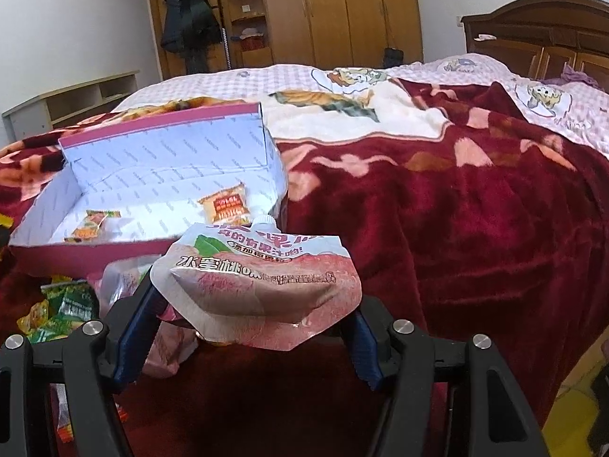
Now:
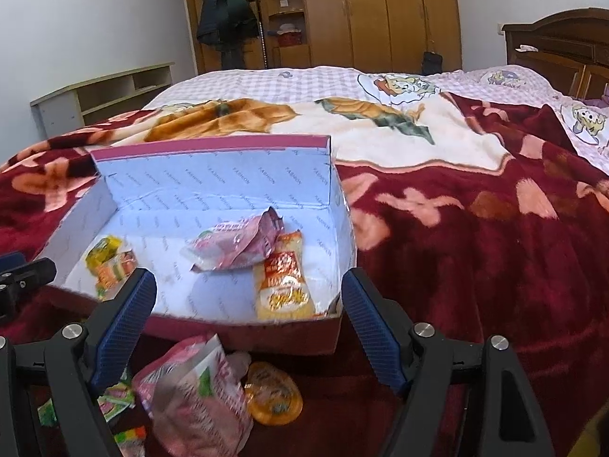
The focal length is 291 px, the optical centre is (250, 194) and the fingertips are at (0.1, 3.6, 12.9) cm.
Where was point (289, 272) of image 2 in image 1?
[235, 207]
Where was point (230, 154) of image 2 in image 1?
[179, 128]
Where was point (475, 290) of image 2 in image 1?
[403, 221]
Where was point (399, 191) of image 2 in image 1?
[335, 156]
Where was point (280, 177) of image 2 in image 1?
[223, 144]
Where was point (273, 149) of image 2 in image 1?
[215, 118]
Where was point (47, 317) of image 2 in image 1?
[25, 285]
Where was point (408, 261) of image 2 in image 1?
[337, 203]
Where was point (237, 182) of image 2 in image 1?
[186, 153]
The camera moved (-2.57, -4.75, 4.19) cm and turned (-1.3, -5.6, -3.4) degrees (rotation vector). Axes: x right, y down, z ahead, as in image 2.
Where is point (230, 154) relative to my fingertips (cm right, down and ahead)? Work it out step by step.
In image 1: (179, 128)
Lens distortion: too large to triangulate
Depth by eye ≈ 28.1 cm
Right of the camera = (x - centre x) × depth / focal length = (230 - 250) × 28.1 / 291 = -1.9 cm
Down from the camera = (y - centre y) × depth / focal length = (154 - 194) × 28.1 / 291 = -3.9 cm
From the fingertips = (right, down, depth) - fingertips = (-1.9, -3.9, 28.1) - (0.1, 3.6, 12.9) = (-2.0, -7.5, 15.2) cm
Would closing now pinch that exact spot? no
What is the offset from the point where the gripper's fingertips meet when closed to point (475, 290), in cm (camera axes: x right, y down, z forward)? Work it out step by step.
In image 1: (403, 221)
Lens distortion: too large to triangulate
Depth by eye ≈ 16.4 cm
Right of the camera ≈ 17.3 cm
Down from the camera ≈ 7.4 cm
From the fingertips = (right, down, depth) - fingertips = (17.3, 7.4, 16.4) - (0.1, 3.6, 12.9) = (17.2, 3.8, 3.5) cm
Would closing now pinch that exact spot? no
